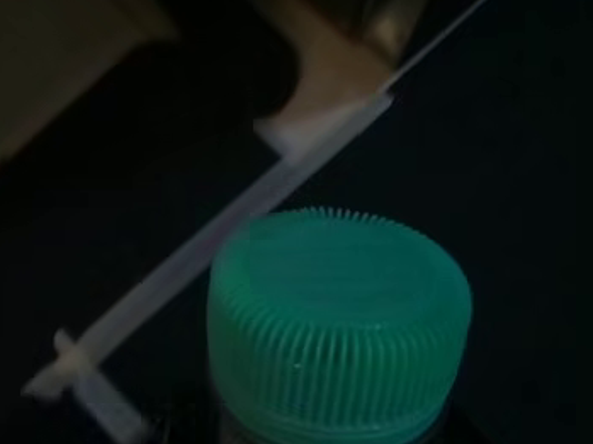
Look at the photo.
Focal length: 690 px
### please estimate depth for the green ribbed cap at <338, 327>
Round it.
Looking through the camera, the green ribbed cap at <338, 327> is about 7 cm away.

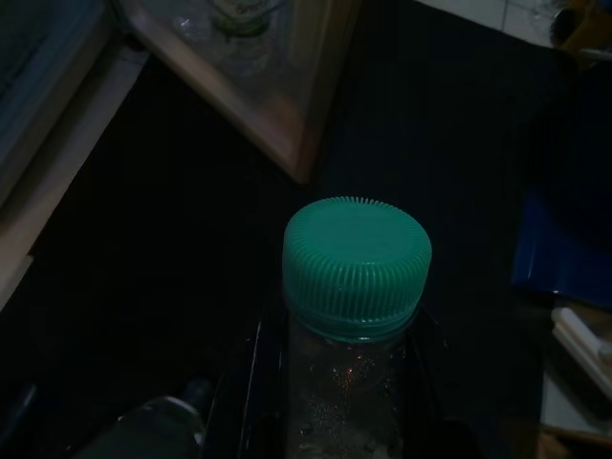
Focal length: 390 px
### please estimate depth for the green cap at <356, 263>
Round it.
Looking through the camera, the green cap at <356, 263> is about 7 cm away.

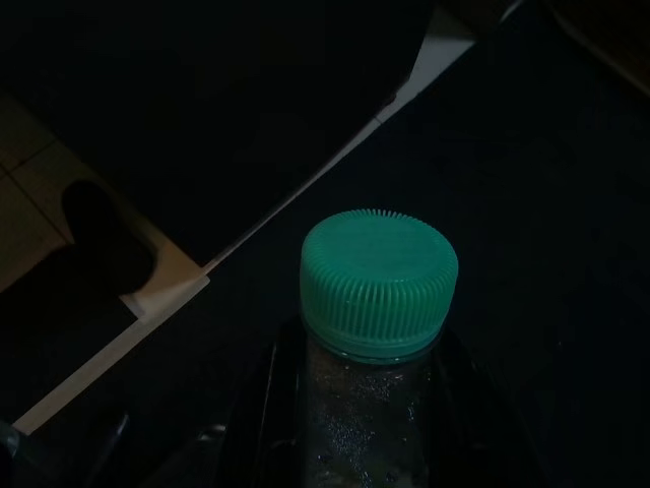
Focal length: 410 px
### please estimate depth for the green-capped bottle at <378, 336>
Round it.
Looking through the camera, the green-capped bottle at <378, 336> is about 7 cm away.

